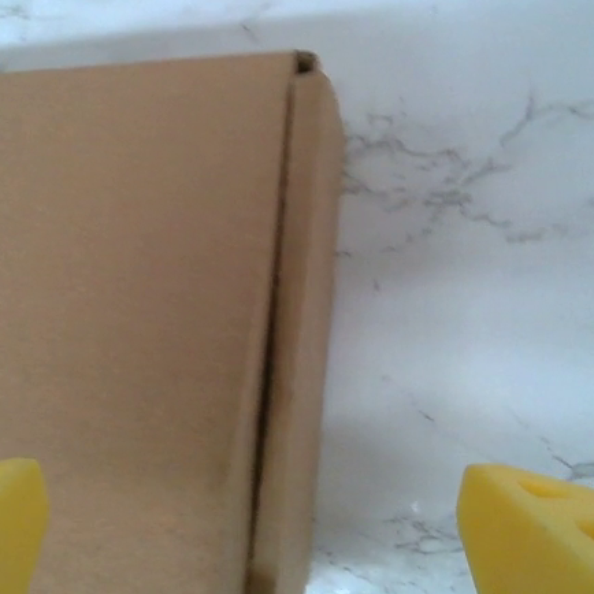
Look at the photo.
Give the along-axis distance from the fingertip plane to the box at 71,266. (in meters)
about 0.07 m
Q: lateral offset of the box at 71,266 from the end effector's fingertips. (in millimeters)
51 mm to the left
